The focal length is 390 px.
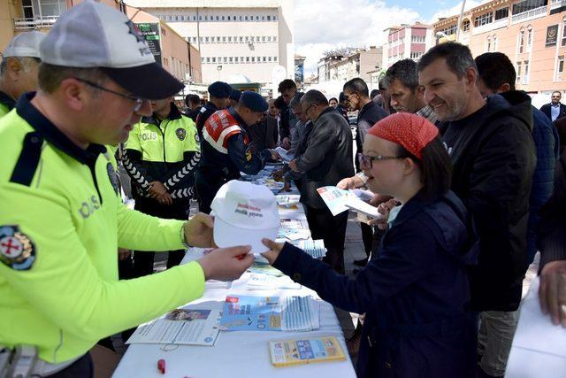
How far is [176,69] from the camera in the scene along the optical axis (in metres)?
40.8

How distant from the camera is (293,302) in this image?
1741 mm

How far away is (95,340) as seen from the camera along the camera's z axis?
0.95 metres

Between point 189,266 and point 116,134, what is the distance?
15.6 inches

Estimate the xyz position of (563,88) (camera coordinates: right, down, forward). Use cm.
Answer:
(1923, -691, 2644)

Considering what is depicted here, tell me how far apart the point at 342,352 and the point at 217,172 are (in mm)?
2607

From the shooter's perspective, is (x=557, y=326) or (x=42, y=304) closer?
(x=42, y=304)

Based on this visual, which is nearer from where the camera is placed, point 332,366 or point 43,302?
point 43,302

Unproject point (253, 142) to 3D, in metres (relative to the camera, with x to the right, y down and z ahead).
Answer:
(-0.49, -0.77, 6.34)

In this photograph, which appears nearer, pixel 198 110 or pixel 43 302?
pixel 43 302

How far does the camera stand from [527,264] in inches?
77.3

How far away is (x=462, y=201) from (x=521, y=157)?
0.30 meters

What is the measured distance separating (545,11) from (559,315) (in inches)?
1418

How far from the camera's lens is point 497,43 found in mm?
34250

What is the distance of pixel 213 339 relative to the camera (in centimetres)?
146

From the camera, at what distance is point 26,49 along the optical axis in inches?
80.4

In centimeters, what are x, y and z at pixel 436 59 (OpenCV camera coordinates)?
(75, -63, 190)

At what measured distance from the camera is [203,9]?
5906 centimetres

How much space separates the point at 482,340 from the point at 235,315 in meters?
1.84

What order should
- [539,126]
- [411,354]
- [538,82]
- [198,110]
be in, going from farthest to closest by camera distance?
[538,82]
[198,110]
[539,126]
[411,354]

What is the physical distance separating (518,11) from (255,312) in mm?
40074

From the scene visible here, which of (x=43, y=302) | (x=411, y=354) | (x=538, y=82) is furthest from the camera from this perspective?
(x=538, y=82)

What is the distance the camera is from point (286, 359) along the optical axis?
1.34m
